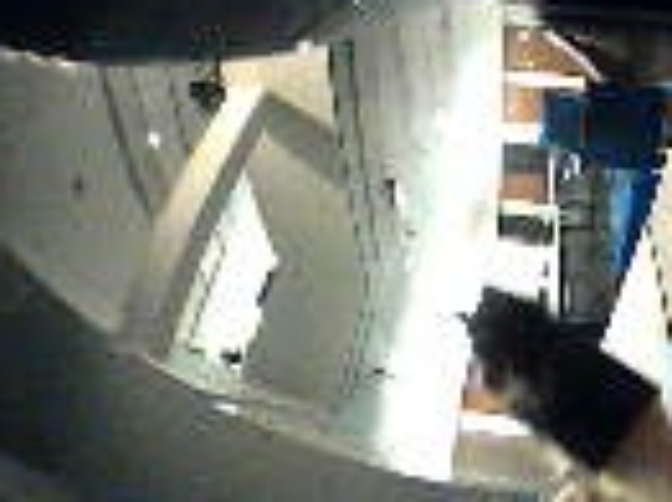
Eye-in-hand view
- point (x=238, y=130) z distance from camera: 4.04 metres
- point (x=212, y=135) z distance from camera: 4.14 metres
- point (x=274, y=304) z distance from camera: 5.35 metres
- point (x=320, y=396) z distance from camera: 4.83 metres
